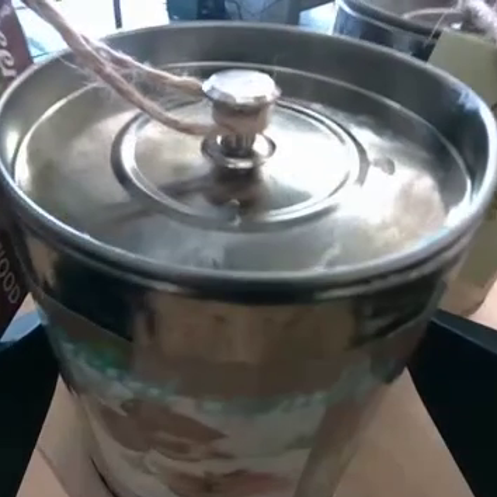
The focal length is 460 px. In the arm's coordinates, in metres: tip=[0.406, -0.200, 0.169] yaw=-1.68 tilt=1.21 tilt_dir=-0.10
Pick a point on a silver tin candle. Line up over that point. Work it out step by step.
Silver tin candle: at (236, 211)
Where the gripper would land: (244, 331)
Error right in the picture ≈ -0.004 m
Error up in the picture ≈ -0.017 m (as if seen from straight overhead; perspective puts the point's pixel above the landing spot)
Picture right, in the arm's axes = (cos(yaw), sin(yaw)) = (cos(-1.68), sin(-1.68)) = (-0.109, -0.994)
Picture up, in the arm's axes = (-sin(yaw), cos(yaw)) = (0.994, -0.109)
Move = error right × picture right + error up × picture up = -0.004 × (-0.109, -0.994) + (-0.017) × (0.994, -0.109) = (-0.016, 0.006) m
Goal = tip + move = (0.406, -0.200) + (-0.016, 0.006) = (0.390, -0.194) m
Length of the move = √((-0.016)² + 0.006²) = 0.017 m
Lined up already (within 0.02 m)? 0.017 < 0.02, so yes
